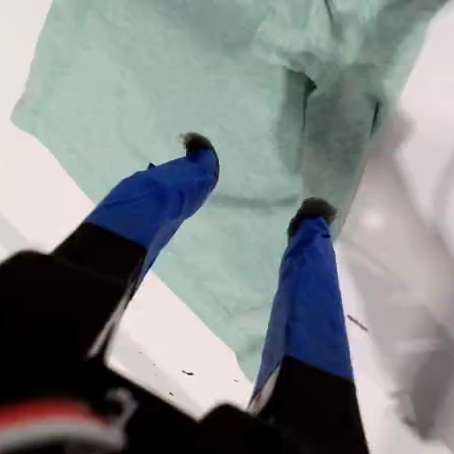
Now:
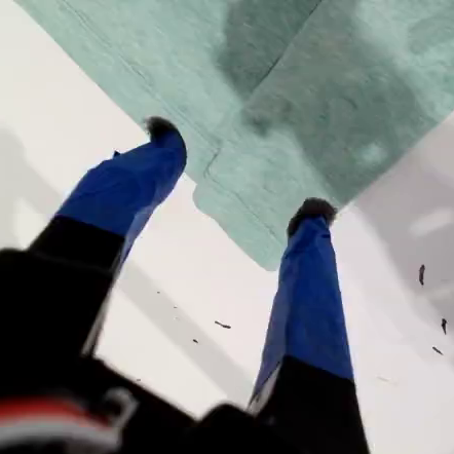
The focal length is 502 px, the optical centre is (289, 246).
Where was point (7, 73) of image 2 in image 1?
[47, 194]
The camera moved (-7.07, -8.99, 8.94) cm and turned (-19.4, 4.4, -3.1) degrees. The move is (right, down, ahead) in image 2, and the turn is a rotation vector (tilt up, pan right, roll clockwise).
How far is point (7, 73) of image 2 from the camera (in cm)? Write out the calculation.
Same point in image 1: (47, 194)
Lens distortion: small
Without the rotation = (47, 194) rotated by (19.4, -4.4, 3.1) degrees = (-24, -15)
Parallax in y = -15 − 73 = -88 px
Pixels from centre = -15 − 246 = -261 px
Depth = (focal length × move down − pixels from centre × move ahead) ÷ parallax = (502 × (-8.99) − (-261) × 8.94) ÷ (-88) = (-4512.98 − (-2333.34)) ÷ (-88) = -2179.64 ÷ (-88) = 24.8 cm
